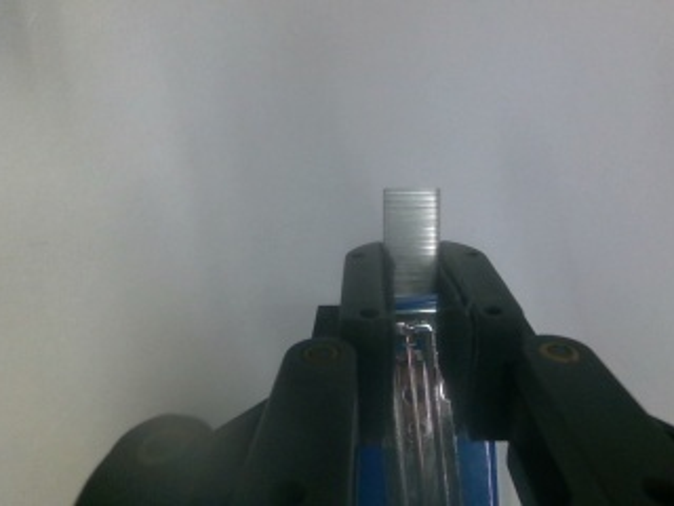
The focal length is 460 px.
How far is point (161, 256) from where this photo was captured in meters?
0.194

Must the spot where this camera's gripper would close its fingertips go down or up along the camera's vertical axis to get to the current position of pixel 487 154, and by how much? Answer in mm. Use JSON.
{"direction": "up", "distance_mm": 46}

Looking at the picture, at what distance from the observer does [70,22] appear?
8.07 inches

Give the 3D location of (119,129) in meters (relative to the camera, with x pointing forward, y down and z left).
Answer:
(0.199, -0.052, 0.091)

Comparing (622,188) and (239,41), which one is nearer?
(622,188)

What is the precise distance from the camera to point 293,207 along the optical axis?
18.8 centimetres

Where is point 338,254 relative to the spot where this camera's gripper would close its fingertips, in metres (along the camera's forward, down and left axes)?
(0.073, -0.006, 0.016)

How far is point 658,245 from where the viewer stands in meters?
0.168

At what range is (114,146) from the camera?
0.199 meters

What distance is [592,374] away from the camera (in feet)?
0.204

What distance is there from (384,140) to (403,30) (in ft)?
0.153

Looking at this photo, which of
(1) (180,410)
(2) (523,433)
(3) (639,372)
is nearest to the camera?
(2) (523,433)

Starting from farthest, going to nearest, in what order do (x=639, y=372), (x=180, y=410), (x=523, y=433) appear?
(x=180, y=410), (x=639, y=372), (x=523, y=433)

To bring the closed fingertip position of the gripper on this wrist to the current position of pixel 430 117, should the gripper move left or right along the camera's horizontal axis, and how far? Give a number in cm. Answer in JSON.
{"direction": "right", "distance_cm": 2.1}

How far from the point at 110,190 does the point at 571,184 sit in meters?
0.188

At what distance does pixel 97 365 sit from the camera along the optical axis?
7.65 inches

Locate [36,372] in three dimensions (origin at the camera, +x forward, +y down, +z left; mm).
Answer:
(198, 49, 123)

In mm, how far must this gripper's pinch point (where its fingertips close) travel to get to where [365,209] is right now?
76

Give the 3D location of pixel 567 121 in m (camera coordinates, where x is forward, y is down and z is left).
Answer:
(0.175, -0.053, -0.092)

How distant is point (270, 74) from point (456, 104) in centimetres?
7.8

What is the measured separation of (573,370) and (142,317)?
17.3 cm

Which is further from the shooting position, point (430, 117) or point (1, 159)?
point (1, 159)

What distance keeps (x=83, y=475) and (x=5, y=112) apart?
6.15 inches

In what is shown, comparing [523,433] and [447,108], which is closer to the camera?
[523,433]

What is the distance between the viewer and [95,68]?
202 millimetres

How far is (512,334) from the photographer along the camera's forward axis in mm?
72

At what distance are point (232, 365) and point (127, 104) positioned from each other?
118mm
